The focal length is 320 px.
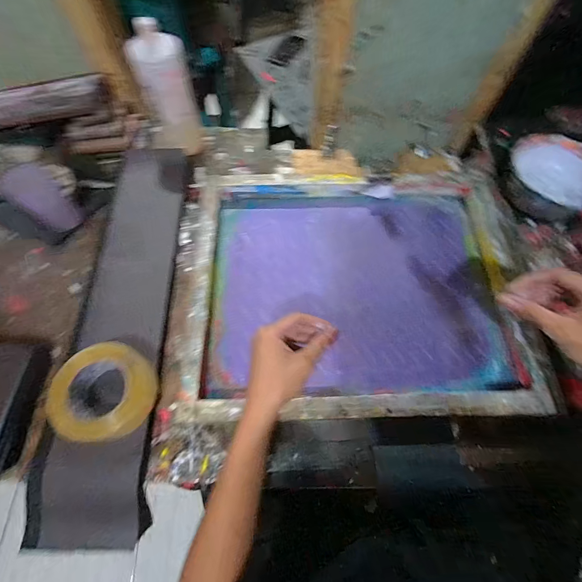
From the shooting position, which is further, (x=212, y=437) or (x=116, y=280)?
(x=116, y=280)

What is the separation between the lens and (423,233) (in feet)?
2.06

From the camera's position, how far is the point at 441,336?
21.36 inches

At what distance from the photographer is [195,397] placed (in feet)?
1.50

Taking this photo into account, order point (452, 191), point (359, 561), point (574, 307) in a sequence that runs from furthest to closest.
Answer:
1. point (452, 191)
2. point (359, 561)
3. point (574, 307)

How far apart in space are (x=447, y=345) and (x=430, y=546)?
0.924 feet

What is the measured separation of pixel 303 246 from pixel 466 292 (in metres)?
0.31

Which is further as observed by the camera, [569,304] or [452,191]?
[452,191]

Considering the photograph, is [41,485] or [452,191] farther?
[452,191]

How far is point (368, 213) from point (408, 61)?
294 millimetres

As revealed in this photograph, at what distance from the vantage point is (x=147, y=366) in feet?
1.56

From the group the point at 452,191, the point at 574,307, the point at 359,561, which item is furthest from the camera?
the point at 452,191

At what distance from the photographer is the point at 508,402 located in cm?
46.1

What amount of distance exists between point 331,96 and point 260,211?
0.29 m

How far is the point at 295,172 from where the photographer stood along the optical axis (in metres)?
0.65

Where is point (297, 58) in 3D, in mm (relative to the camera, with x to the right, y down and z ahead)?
(21, -738, 1027)

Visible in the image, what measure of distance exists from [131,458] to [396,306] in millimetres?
468

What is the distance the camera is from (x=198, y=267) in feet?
1.82

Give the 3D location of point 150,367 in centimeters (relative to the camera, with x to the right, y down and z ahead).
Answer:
(-21.4, 11.6, 49.2)

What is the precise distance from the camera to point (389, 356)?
1.747 feet

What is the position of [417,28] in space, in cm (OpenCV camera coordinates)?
(22.5, -46.7, 57.4)

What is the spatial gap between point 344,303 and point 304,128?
0.65 meters

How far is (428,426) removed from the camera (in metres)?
0.49
